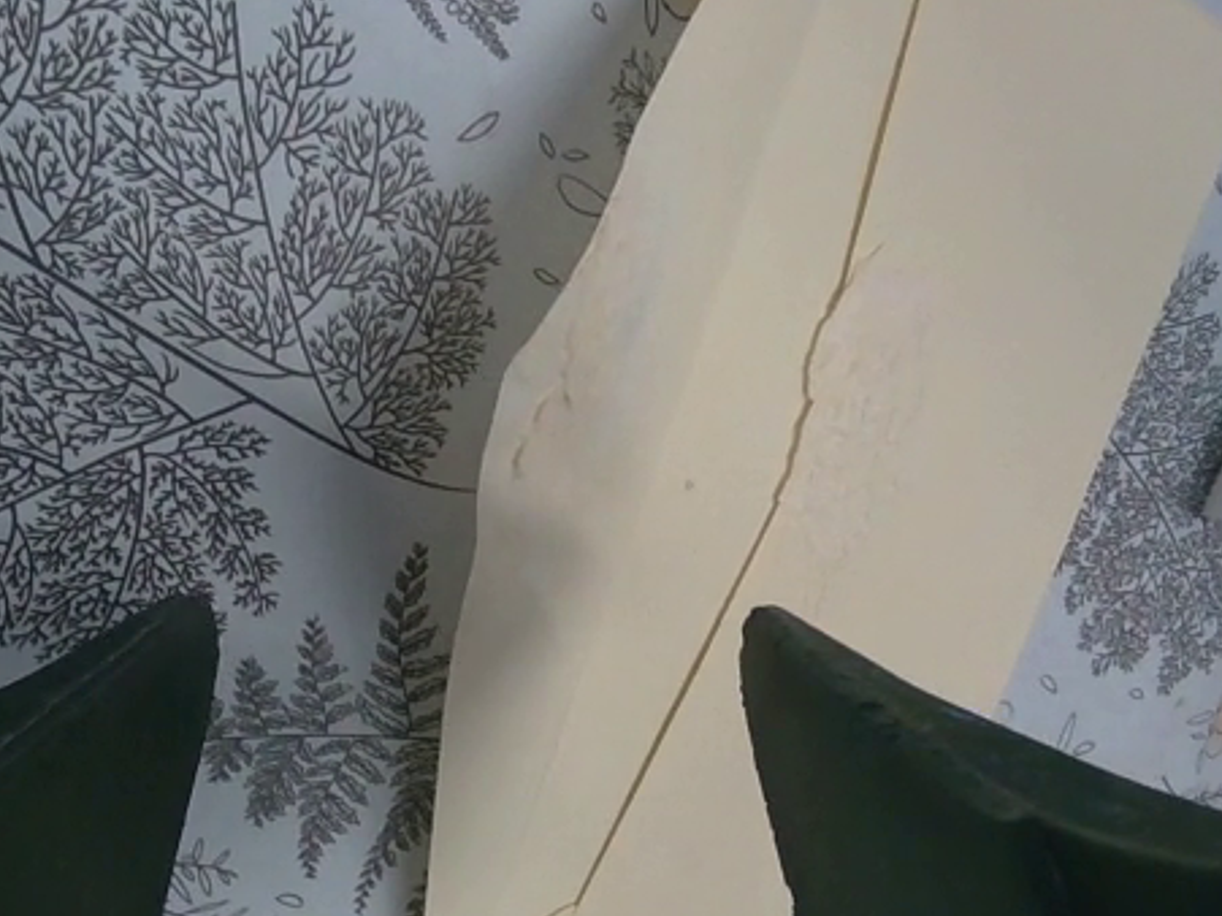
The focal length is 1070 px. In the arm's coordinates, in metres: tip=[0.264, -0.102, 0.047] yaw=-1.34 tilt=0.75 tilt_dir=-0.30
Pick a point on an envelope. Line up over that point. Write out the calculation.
Envelope: at (819, 383)
Spot straight below the gripper: (397, 568)
Gap right in the picture ~ 0.082 m
Gap up in the picture ~ 0.027 m
Picture right, in the arm's axes = (cos(yaw), sin(yaw)) = (cos(-1.34), sin(-1.34)) = (0.229, -0.973)
Picture up, in the arm's axes = (-sin(yaw), cos(yaw)) = (0.973, 0.229)
Move = gap right * picture right + gap up * picture up = 0.082 * (0.229, -0.973) + 0.027 * (0.973, 0.229) = (0.045, -0.074) m
Target = tip + move = (0.264, -0.102) + (0.045, -0.074) = (0.309, -0.176) m
Length of the move = sqrt(0.045**2 + (-0.074)**2) = 0.087 m
Lined up to begin with (within 0.02 m)? 0.087 >= 0.02, so no
